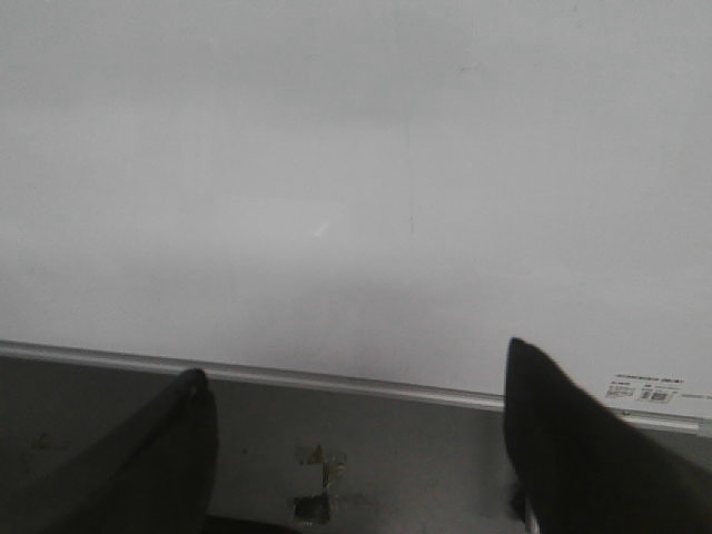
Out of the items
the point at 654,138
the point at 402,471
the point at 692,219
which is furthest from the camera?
the point at 402,471

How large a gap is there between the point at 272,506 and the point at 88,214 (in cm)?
85.0

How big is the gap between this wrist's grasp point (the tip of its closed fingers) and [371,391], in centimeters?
31.8

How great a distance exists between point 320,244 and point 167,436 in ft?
0.858

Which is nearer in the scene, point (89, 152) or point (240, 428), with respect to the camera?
point (89, 152)

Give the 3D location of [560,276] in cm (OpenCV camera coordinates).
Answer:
(12.9, 1.4, 34.3)

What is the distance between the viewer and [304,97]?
0.290m

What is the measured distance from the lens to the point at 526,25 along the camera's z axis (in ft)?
0.846

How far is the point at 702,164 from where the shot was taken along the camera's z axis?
0.950 feet

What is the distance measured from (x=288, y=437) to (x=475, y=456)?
0.365 m

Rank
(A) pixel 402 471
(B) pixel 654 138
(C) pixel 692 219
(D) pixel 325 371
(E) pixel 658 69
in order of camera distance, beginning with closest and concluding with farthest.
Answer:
(E) pixel 658 69
(B) pixel 654 138
(C) pixel 692 219
(D) pixel 325 371
(A) pixel 402 471

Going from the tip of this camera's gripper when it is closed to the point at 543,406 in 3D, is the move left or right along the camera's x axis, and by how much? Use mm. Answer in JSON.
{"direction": "right", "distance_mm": 30}

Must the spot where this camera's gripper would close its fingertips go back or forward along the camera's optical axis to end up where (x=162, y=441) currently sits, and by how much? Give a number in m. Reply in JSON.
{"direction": "back", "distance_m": 0.029}

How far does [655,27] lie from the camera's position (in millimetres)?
253

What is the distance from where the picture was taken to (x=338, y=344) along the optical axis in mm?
402

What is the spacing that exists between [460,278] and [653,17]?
0.174 metres

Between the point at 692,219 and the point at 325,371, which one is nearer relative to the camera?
the point at 692,219

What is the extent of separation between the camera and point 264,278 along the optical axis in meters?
0.370

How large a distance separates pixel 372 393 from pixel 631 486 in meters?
0.367

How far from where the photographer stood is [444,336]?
38.7 cm

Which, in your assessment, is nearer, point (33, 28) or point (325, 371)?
point (33, 28)

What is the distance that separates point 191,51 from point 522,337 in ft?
0.899

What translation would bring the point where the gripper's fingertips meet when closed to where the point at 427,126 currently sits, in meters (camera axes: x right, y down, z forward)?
(0.037, -0.100, 0.176)

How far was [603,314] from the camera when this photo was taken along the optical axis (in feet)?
1.174

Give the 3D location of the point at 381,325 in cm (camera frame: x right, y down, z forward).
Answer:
(2.0, 5.0, 38.7)

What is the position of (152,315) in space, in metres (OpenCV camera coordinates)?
(-0.146, 0.045, 0.402)

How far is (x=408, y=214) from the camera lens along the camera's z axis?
12.89 inches
